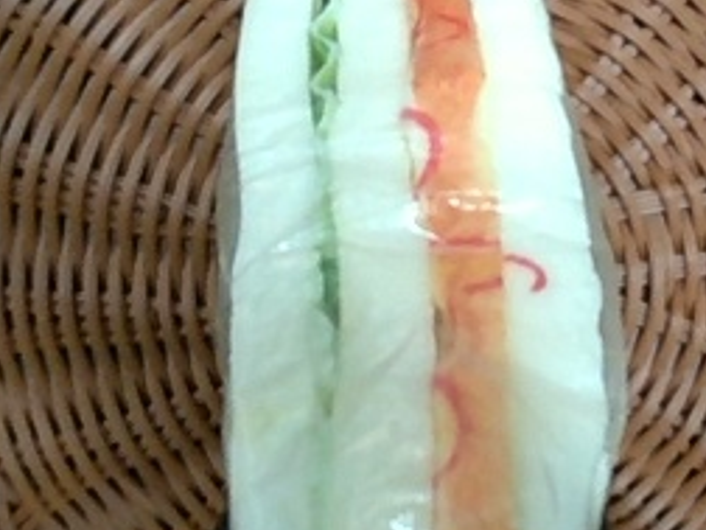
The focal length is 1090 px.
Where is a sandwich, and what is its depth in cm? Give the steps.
Pixel: (418, 416)
Endpoints: (228, 351), (623, 351)
Size in the image = 623 - 228 = 395 px
True size ≈ 5.2 cm
Distance from the camera = focal length · true size / size in the image = 1090 · 5.2 / 395 = 14.3 cm
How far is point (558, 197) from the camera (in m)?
0.149
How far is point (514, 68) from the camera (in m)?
0.157
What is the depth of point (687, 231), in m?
0.230
